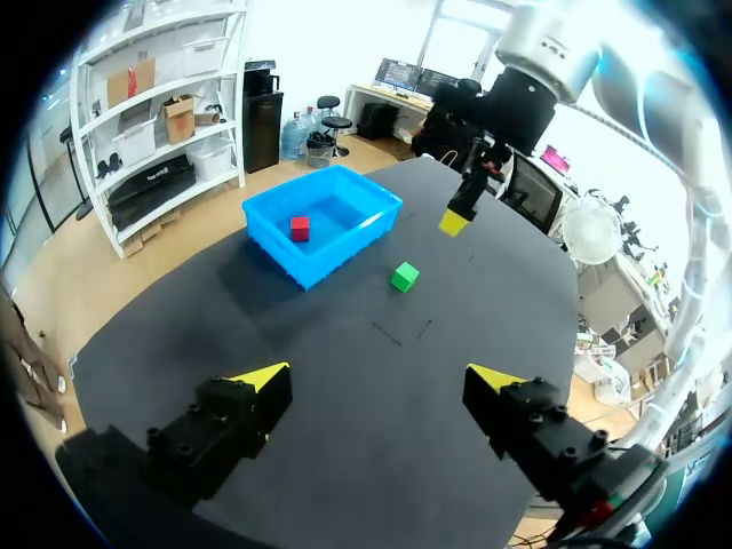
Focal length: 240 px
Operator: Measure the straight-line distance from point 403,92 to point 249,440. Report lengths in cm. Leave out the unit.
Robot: 321.1
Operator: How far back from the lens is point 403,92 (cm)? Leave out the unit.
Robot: 224.8
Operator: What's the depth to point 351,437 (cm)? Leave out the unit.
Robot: 23.0
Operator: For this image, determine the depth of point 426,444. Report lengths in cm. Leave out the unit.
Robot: 24.0
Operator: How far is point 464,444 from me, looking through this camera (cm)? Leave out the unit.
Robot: 24.6
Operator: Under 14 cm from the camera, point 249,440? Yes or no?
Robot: Yes
